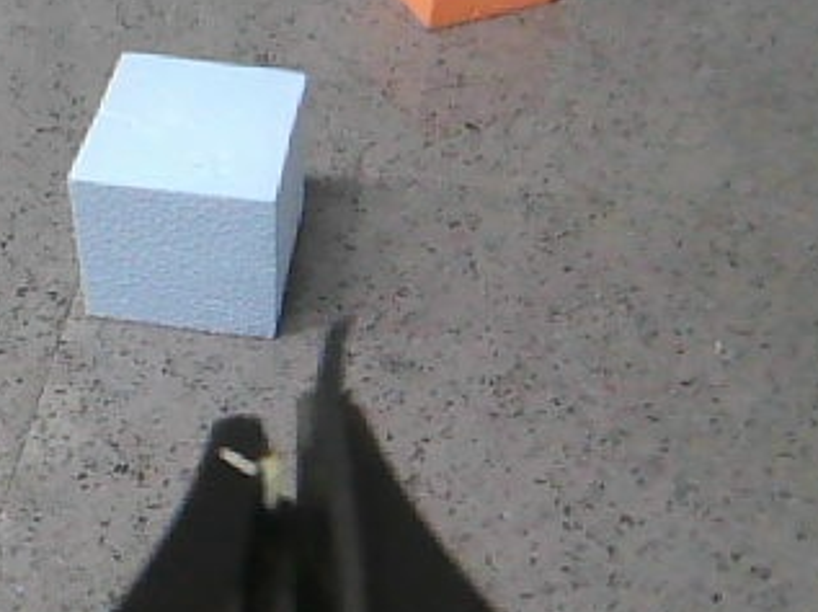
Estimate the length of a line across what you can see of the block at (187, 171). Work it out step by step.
Physical span ≈ 8.1 cm
Edges: (171, 324), (200, 63)
Apparent span = sqrt((200 - 171)^2 + (324 - 63)^2) = 263 px
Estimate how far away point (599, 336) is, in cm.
38.9
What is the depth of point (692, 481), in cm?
35.1
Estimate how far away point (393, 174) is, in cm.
44.3
